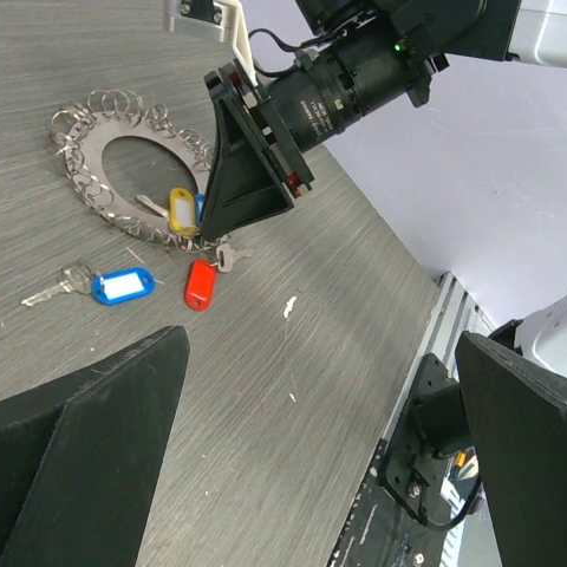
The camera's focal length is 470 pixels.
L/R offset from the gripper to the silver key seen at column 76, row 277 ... 16.8cm to the left
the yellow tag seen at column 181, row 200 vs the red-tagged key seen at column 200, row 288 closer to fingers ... The red-tagged key
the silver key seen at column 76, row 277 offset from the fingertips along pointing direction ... 12.0cm
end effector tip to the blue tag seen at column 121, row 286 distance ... 23.0cm
